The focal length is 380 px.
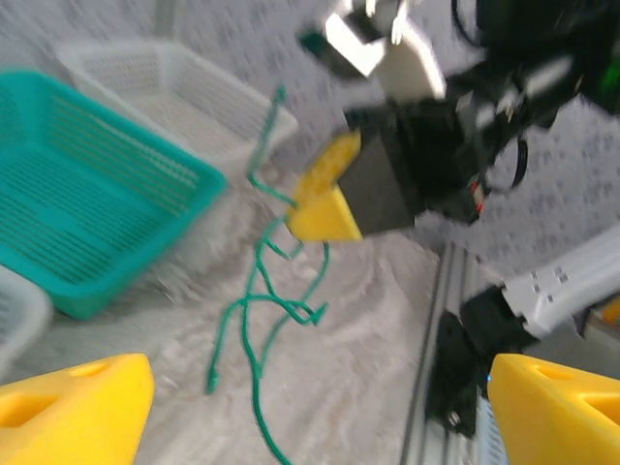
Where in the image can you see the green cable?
(257, 310)

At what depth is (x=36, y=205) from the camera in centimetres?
50.2

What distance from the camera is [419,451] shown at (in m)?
0.45

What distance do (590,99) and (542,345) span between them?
0.54m

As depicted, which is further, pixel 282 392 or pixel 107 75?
pixel 107 75

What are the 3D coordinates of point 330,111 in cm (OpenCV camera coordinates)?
(3.2, -24.2, 75.9)

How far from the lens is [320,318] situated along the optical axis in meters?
0.54

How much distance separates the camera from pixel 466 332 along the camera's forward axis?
51.0cm

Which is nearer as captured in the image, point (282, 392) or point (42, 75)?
point (282, 392)

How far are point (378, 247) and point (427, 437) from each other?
32.9 centimetres

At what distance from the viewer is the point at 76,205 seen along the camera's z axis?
52.4cm

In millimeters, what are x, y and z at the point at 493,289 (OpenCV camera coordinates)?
(226, 71, 477)

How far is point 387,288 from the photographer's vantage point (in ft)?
2.08

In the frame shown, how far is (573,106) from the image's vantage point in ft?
1.98

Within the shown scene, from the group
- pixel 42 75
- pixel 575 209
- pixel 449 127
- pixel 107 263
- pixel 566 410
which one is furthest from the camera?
pixel 575 209

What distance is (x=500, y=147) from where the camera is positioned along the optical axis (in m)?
0.23

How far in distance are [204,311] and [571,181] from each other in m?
0.65

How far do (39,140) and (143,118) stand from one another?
0.565 ft
